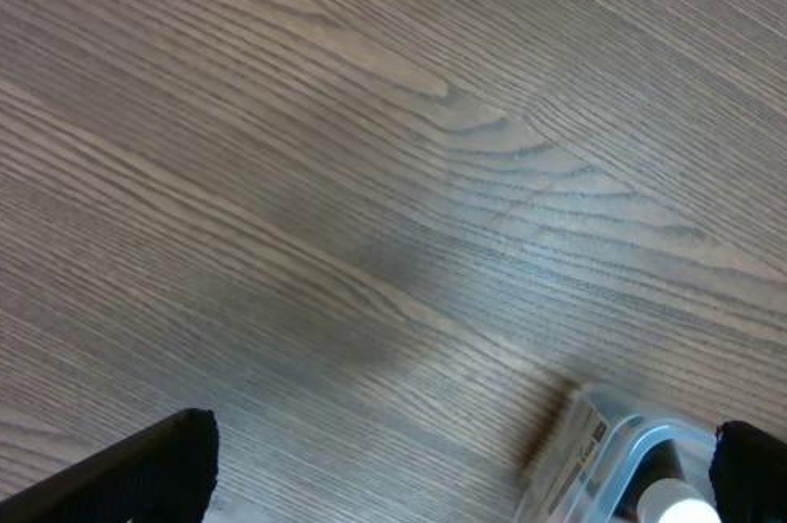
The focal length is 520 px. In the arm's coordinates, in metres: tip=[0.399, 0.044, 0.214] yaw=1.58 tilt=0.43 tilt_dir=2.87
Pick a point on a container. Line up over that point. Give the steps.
Container: at (612, 429)
Where the gripper would land: (415, 297)
Gap right in the picture ≈ 0.095 m
Gap up in the picture ≈ -0.058 m
Picture right, in the arm's axes = (cos(yaw), sin(yaw)) = (cos(1.58), sin(1.58)) = (-0.009, 1.000)
Picture up, in the arm's axes = (-sin(yaw), cos(yaw)) = (-1.000, -0.009)
Move = gap right · picture right + gap up · picture up = 0.095 · (-0.009, 1.000) + (-0.058) · (-1.000, -0.009) = (0.057, 0.096) m
Goal = tip + move = (0.399, 0.044) + (0.057, 0.096) = (0.456, 0.140) m
Length of the move = √(0.057² + 0.096²) = 0.112 m
Already lined up (within 0.02 m)? 0.112 ≥ 0.02, so no
